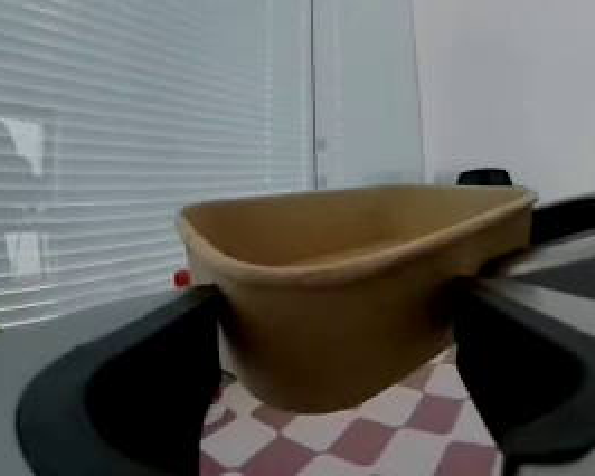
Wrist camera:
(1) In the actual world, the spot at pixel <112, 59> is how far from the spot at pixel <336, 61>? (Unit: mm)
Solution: 733
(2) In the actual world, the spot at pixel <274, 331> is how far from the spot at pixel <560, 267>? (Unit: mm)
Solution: 88
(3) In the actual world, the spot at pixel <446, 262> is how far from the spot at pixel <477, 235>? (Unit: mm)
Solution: 15
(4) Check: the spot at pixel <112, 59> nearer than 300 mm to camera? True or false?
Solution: False
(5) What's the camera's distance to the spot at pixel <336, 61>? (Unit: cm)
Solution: 97.4
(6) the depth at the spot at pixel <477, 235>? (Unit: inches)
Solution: 3.8
